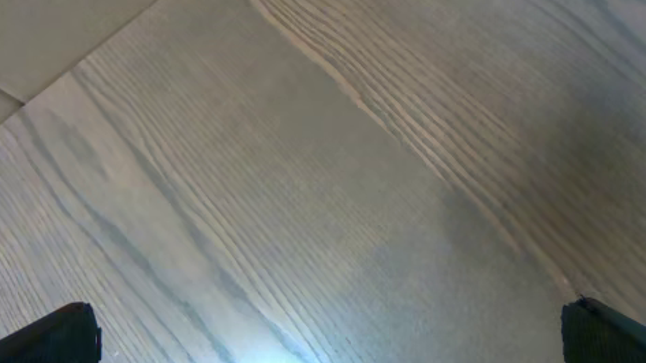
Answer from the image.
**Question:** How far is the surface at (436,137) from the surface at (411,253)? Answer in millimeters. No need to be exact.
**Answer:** 109 millimeters

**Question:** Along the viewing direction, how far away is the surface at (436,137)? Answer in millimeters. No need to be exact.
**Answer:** 403 millimeters

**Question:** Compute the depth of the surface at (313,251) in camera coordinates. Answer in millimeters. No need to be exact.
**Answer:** 391 millimeters

